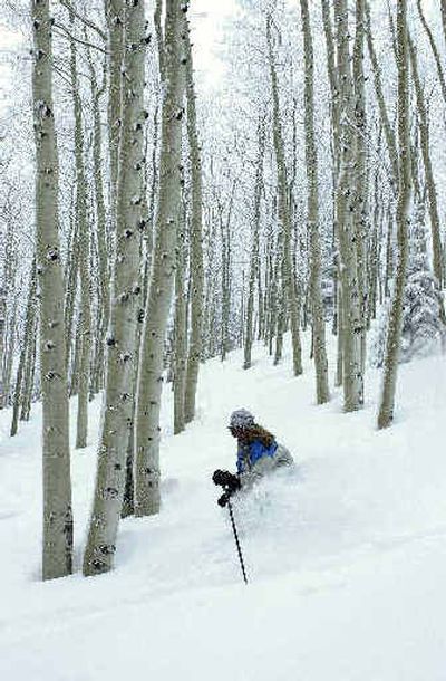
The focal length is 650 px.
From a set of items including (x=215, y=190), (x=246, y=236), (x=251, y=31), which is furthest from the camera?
(x=246, y=236)

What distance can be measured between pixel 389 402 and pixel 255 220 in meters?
13.6

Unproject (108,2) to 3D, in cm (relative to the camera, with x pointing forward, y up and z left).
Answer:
(742, 385, 131)

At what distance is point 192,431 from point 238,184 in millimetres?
16585

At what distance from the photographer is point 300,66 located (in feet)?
59.1

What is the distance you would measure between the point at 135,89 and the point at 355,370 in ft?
17.1

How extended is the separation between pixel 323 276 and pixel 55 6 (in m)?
19.8

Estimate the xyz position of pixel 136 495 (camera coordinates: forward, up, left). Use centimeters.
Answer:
(669, -159, 89)

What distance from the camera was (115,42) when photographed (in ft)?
21.9

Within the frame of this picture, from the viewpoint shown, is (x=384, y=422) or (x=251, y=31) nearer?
(x=384, y=422)

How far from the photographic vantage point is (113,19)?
6641 mm

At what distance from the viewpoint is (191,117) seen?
12.4 metres

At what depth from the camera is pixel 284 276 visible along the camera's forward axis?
22672 millimetres

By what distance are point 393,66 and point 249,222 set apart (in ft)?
31.6

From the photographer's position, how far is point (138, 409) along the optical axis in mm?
6590

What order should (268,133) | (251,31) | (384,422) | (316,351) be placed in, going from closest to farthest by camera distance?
1. (384,422)
2. (316,351)
3. (251,31)
4. (268,133)

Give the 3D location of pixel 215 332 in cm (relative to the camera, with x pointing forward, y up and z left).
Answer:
(3934, 51, 44)

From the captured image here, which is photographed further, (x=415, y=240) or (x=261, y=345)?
(x=261, y=345)

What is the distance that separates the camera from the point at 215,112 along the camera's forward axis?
24.8m

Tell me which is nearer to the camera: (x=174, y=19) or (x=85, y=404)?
(x=174, y=19)

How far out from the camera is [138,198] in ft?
17.3

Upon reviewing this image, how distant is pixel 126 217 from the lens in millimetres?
5199

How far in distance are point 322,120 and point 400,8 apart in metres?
15.1
